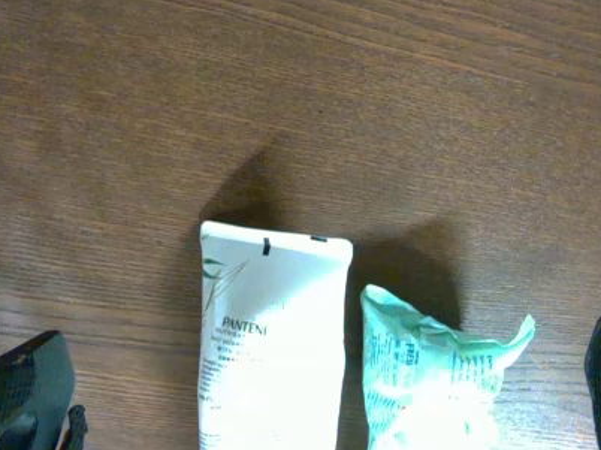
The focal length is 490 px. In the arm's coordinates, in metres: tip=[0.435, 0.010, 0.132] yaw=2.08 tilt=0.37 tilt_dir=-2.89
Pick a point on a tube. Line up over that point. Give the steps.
Tube: pixel (275, 272)
Going straight down, the gripper lands at: (289, 240)
Error right in the picture ≈ -0.006 m
Error up in the picture ≈ -0.014 m
Picture right, in the arm's axes = (cos(yaw), sin(yaw)) = (cos(2.08), sin(2.08)) = (-0.487, 0.873)
Picture up, in the arm's axes = (-sin(yaw), cos(yaw)) = (-0.873, -0.487)
Move = error right × picture right + error up × picture up = -0.006 × (-0.487, 0.873) + (-0.014) × (-0.873, -0.487) = (0.015, 0.002) m
New position = tip + move = (0.435, 0.010) + (0.015, 0.002) = (0.450, 0.012) m
Length of the move = √(0.015² + 0.002²) = 0.015 m
Lined up before moving (within 0.02 m)? 0.015 < 0.02, so yes
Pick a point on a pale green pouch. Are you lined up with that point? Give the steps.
Pale green pouch: pixel (434, 368)
Going straight down, the gripper lands at: (289, 240)
Error right in the picture ≈ 0.061 m
Error up in the picture ≈ -0.053 m
Picture right, in the arm's axes = (cos(yaw), sin(yaw)) = (cos(2.08), sin(2.08)) = (-0.487, 0.873)
Picture up, in the arm's axes = (-sin(yaw), cos(yaw)) = (-0.873, -0.487)
Move = error right × picture right + error up × picture up = 0.061 × (-0.487, 0.873) + (-0.053) × (-0.873, -0.487) = (0.017, 0.079) m
New position = tip + move = (0.435, 0.010) + (0.017, 0.079) = (0.452, 0.089) m
Length of the move = √(0.017² + 0.079²) = 0.081 m
Lined up (within 0.02 m)? 0.081 ≥ 0.02, so no
